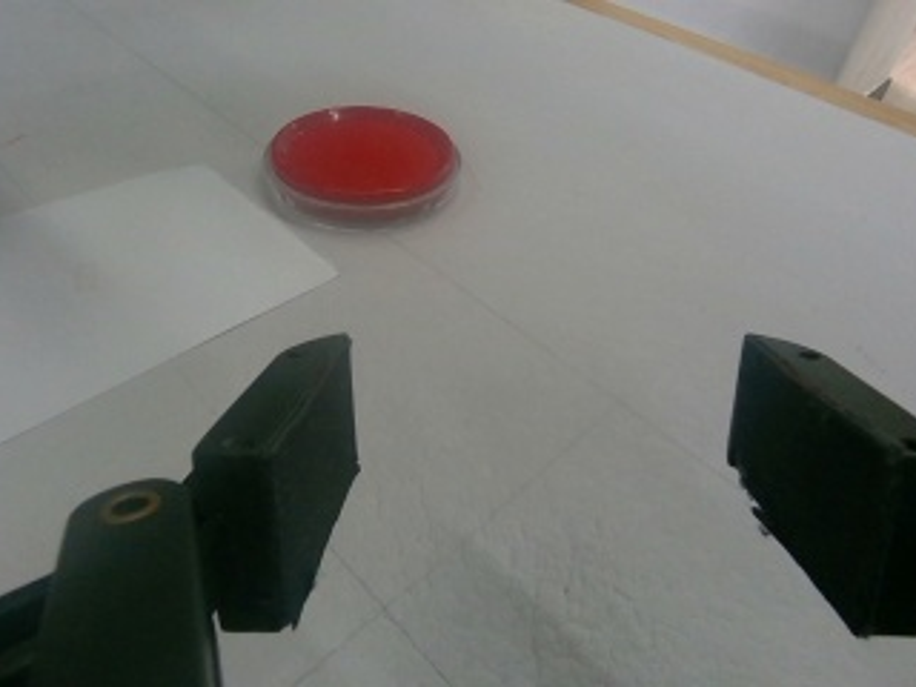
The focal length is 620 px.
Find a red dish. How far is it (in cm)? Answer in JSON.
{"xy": [364, 158], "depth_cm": 25.4}
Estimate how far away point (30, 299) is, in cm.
19.7
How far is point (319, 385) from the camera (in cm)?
8.0
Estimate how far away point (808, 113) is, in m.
0.363
